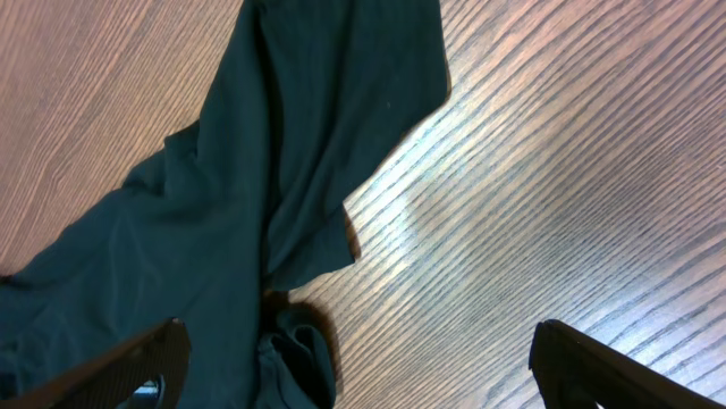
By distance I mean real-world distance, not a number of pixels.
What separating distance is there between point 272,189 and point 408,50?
127mm

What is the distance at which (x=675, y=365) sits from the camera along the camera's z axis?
0.672 ft

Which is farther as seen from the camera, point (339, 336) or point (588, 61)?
point (339, 336)

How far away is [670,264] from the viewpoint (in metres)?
0.20

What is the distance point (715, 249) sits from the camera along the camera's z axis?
0.631 feet

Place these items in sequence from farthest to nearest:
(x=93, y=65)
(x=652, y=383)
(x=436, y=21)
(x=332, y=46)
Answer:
1. (x=93, y=65)
2. (x=332, y=46)
3. (x=436, y=21)
4. (x=652, y=383)

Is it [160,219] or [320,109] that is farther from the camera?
[160,219]

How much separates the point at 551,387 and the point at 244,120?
0.23 meters

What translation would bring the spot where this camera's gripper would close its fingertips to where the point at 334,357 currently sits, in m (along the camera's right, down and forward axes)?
(-0.019, 0.080, 0.178)

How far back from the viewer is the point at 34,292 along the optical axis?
35.9 centimetres

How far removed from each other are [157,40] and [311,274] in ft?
0.72

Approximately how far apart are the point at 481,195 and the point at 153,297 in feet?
0.88

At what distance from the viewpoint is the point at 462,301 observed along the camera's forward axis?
9.35 inches

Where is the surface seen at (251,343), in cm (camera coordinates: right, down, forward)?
(-7.8, 10.1, 26.3)

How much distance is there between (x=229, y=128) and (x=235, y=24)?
0.249ft

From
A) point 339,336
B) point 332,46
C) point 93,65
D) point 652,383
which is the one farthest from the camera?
point 93,65

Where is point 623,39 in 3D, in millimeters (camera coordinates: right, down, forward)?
(139, -86, 192)

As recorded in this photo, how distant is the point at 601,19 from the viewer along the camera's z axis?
194mm

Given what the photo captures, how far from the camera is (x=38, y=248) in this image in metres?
0.36

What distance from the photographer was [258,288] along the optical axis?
0.854 feet

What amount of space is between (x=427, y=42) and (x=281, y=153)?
11.9cm

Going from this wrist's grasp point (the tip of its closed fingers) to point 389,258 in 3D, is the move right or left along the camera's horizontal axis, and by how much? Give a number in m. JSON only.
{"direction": "right", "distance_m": 0.020}

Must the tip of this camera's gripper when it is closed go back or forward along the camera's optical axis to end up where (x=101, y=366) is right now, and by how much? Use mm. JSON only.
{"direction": "back", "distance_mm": 29}

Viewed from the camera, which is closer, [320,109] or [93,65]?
[320,109]

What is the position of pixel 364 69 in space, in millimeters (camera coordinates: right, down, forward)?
(3, -86, 237)

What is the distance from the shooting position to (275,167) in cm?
25.6

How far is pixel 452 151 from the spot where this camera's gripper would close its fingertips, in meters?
0.16
